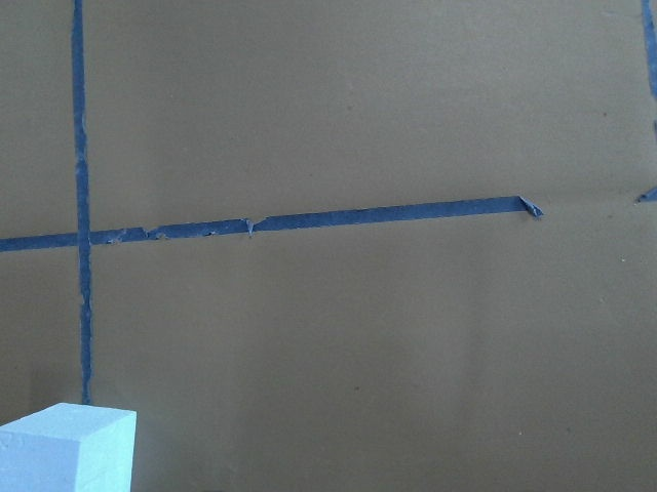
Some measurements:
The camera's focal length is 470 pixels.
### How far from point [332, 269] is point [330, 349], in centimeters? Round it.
5cm.

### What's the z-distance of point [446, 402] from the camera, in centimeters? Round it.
30cm.

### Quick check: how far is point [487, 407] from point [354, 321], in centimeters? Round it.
10cm.

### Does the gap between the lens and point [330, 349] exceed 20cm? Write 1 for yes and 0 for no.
1

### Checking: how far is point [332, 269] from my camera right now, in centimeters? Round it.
32cm.

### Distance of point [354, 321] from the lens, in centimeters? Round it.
31cm.

